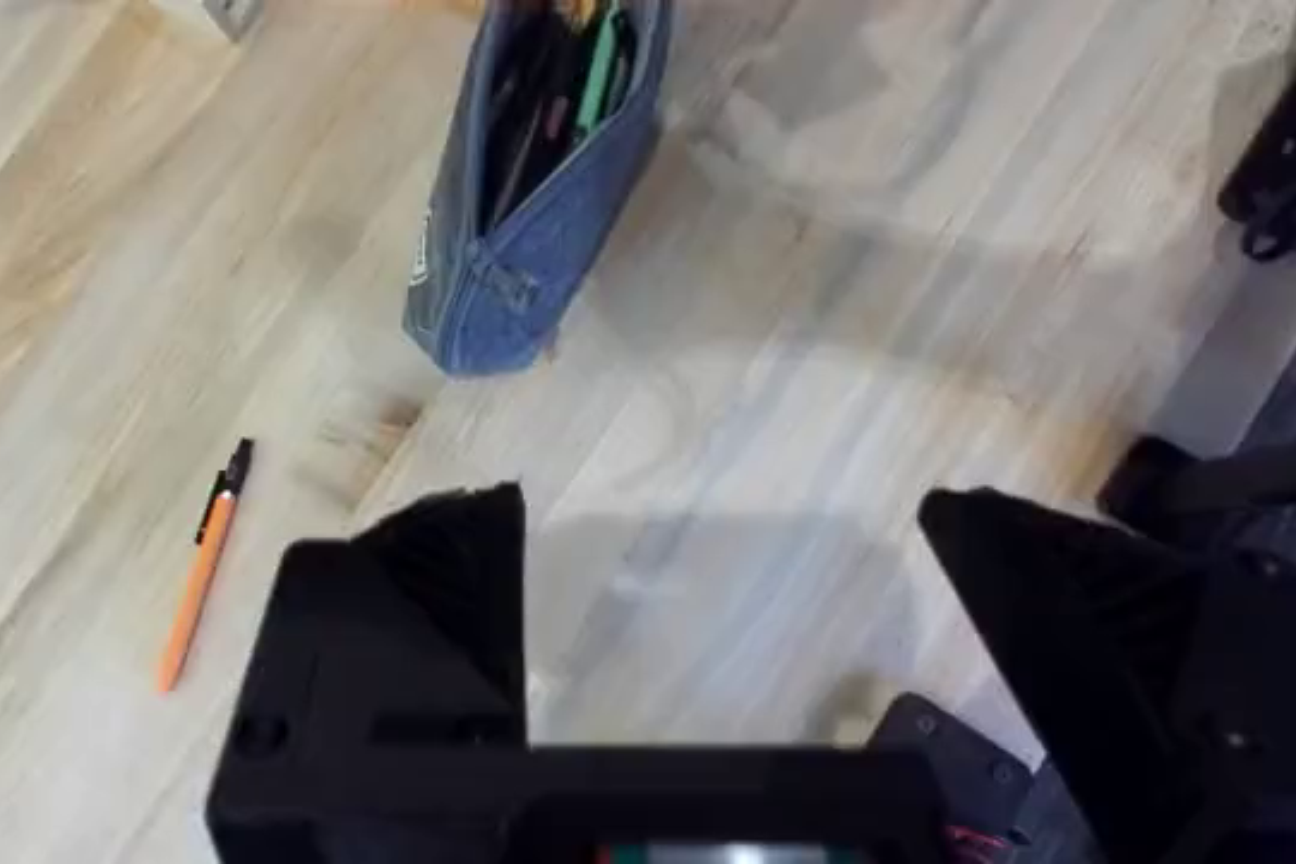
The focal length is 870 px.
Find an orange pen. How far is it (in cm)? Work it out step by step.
Pixel: (231, 478)
Endpoints: (160, 687), (242, 441)
Span in the image = sqrt((242 - 160)^2 + (687 - 441)^2) = 259 px
Physical span ≈ 14.1 cm
Distance = focal length * physical span / span in the image = 870 * 14.1 / 259 = 47.4 cm
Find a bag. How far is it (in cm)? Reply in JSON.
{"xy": [498, 274], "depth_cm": 41.3}
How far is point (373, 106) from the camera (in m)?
0.52
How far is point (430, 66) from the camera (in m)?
0.52
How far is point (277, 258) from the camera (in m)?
0.52
